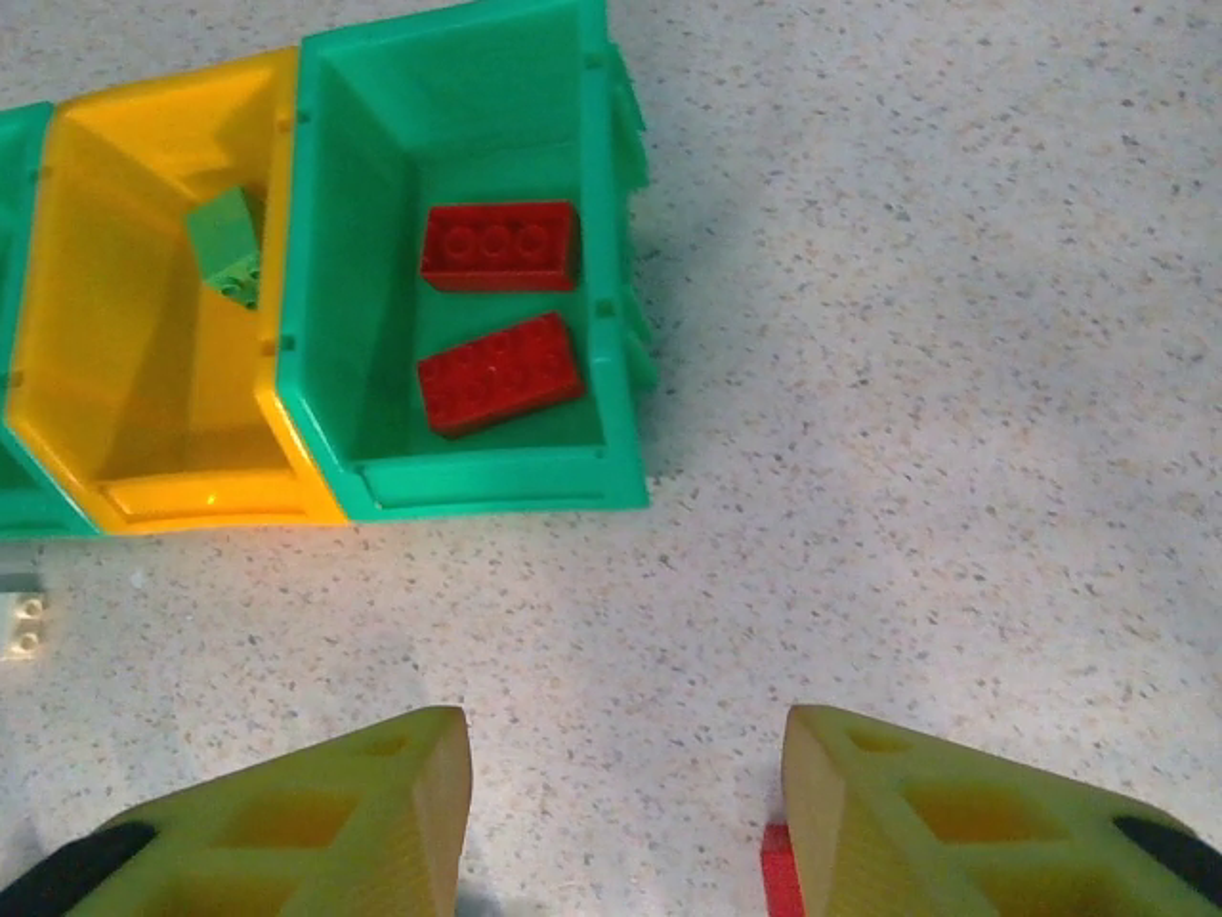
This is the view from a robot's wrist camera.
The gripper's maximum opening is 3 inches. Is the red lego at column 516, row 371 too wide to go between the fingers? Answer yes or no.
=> No.
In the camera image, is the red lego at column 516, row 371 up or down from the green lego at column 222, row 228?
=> Down.
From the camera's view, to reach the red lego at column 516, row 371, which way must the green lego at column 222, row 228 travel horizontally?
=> Right.
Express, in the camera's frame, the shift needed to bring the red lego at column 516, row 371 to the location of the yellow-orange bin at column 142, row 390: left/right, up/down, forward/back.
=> Left by 6.9 inches, down by 0.1 inches, forward by 1.5 inches.
